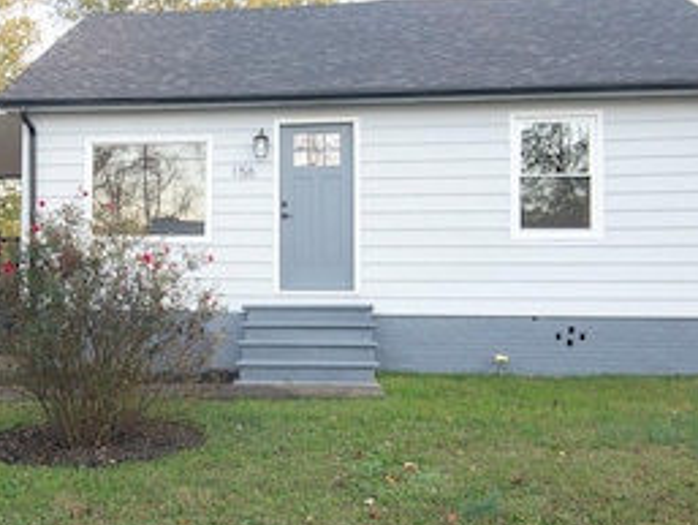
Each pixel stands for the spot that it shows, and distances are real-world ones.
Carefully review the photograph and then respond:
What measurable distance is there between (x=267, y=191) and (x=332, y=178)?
76 centimetres

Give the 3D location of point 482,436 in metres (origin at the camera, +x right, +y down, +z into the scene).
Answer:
(0.88, 1.23, 6.33)

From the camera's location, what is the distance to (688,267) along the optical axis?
1028 cm

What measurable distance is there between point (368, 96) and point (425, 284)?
220 centimetres

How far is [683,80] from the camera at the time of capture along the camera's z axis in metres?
9.91

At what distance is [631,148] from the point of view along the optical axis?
1021 cm

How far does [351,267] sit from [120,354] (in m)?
4.85

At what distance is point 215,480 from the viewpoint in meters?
4.94

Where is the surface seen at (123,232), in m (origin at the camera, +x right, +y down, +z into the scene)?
(-1.60, -0.21, 5.88)

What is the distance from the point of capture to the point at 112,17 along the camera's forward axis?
12682mm

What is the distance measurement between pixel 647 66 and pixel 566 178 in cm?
144

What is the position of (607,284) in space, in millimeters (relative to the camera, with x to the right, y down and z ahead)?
(2702, 248, 10216)

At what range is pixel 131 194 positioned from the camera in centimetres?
976

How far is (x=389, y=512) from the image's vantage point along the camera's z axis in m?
4.53

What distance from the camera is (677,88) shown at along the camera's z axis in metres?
9.95

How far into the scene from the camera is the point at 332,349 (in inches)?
364
